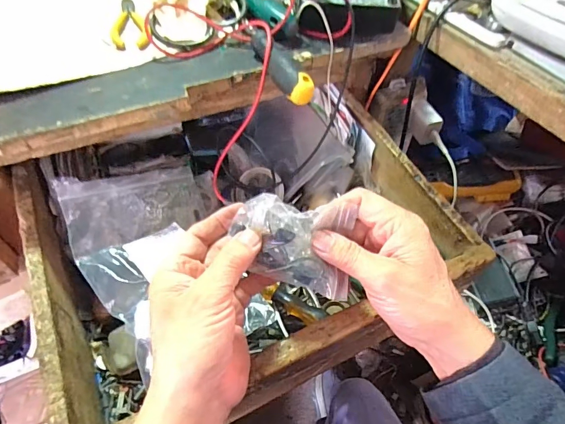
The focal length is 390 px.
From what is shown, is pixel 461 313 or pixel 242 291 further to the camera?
pixel 242 291

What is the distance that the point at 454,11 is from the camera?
1.453 feet

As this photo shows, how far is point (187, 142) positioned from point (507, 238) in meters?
0.578

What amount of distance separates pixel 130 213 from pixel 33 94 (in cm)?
13.6

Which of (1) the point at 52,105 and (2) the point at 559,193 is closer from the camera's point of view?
(1) the point at 52,105

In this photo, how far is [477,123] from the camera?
2.484ft

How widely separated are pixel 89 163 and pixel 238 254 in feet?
0.947

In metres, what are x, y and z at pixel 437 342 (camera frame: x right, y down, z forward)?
(0.108, 0.091, 0.268)

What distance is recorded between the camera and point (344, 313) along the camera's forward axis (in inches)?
12.68

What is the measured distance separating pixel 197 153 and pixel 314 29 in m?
0.199

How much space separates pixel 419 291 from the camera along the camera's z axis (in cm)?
26.3

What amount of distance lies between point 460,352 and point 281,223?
0.501 feet

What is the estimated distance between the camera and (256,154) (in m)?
0.492

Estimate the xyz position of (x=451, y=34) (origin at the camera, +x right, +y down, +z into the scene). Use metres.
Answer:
(0.192, -0.201, 0.439)

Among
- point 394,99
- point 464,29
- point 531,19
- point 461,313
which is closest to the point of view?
point 461,313

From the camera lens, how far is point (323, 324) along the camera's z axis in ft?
1.043

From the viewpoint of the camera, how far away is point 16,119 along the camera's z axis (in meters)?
0.321

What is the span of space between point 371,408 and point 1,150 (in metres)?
0.502

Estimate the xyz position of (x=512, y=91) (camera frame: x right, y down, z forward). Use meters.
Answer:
(0.237, -0.124, 0.396)

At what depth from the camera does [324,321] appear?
31.9cm

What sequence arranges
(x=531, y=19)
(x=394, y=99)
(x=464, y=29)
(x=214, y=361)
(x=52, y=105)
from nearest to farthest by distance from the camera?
(x=214, y=361)
(x=52, y=105)
(x=531, y=19)
(x=464, y=29)
(x=394, y=99)

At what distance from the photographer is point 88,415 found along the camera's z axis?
318mm

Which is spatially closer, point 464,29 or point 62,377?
point 62,377
